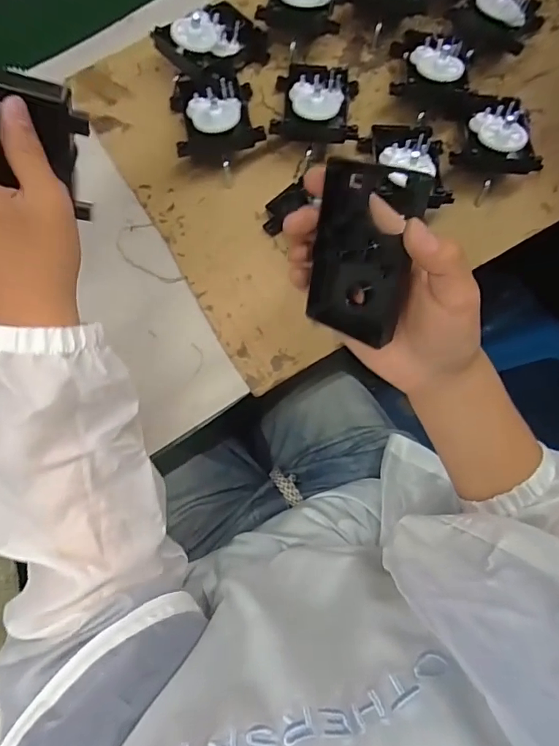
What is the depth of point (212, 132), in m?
0.423
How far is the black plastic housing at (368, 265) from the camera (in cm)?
28.8
